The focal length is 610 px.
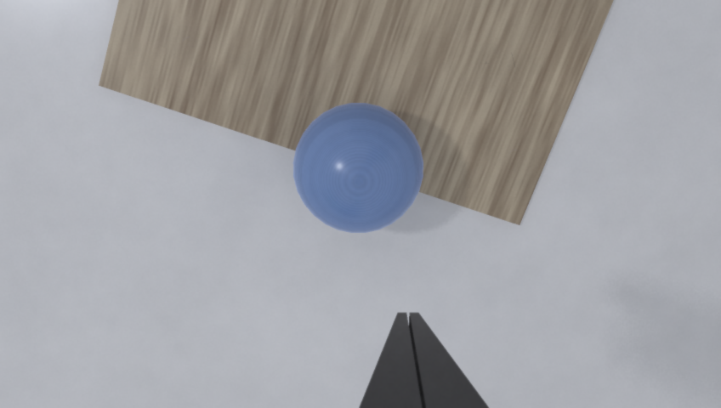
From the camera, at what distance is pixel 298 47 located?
1.096 feet

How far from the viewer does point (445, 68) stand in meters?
0.338

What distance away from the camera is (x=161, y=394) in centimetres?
38.6

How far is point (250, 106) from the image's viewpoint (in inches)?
13.43

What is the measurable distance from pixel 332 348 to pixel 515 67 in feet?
0.651

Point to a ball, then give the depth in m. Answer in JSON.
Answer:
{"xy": [358, 167], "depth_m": 0.283}

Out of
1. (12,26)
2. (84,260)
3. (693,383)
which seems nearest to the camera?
(12,26)

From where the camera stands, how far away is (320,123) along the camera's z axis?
0.978 ft

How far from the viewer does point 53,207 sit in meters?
0.356

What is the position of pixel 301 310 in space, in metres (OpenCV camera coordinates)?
(-0.036, 0.065, 0.374)

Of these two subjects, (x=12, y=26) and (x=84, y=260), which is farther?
(x=84, y=260)

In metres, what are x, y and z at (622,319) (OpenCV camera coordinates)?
(0.162, 0.071, 0.379)

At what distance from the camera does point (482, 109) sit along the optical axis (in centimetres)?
34.4

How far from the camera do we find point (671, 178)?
358 millimetres

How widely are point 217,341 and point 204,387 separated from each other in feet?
0.108

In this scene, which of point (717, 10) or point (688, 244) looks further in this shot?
point (688, 244)

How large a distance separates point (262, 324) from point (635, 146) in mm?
244

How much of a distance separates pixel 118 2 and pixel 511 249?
10.22 inches
